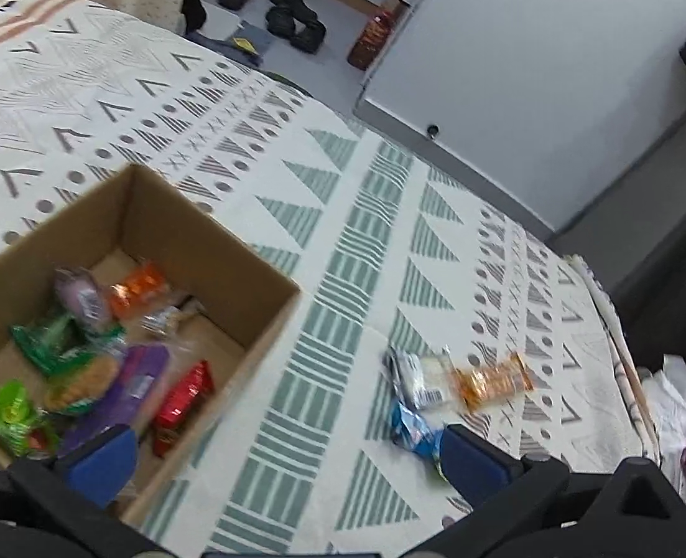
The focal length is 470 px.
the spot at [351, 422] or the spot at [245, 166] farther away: The spot at [245, 166].
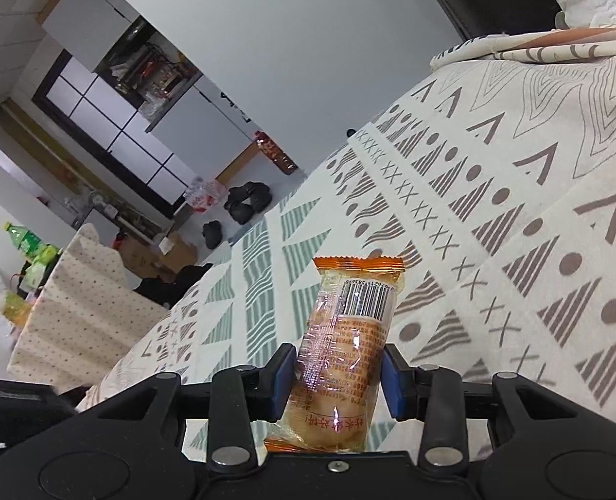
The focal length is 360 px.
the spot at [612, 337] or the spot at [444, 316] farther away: The spot at [444, 316].
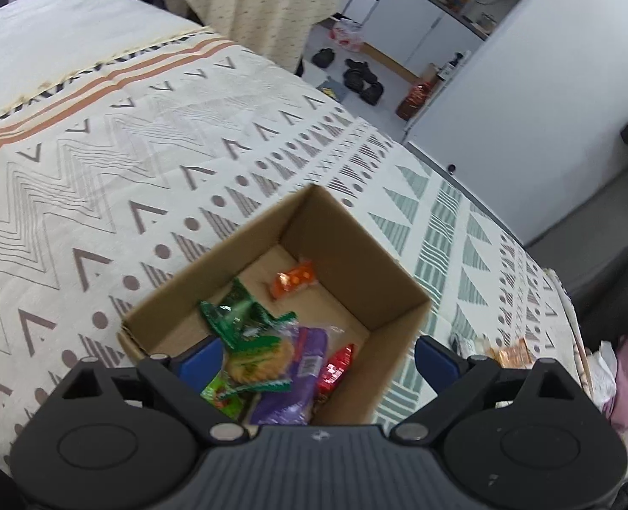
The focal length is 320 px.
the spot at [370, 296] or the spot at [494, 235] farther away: The spot at [494, 235].
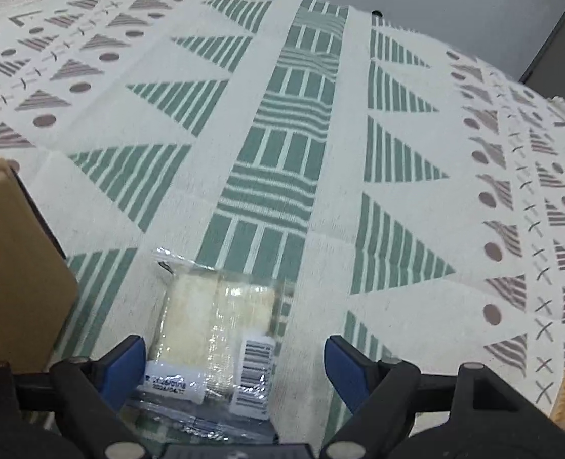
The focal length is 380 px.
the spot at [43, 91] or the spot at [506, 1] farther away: The spot at [506, 1].
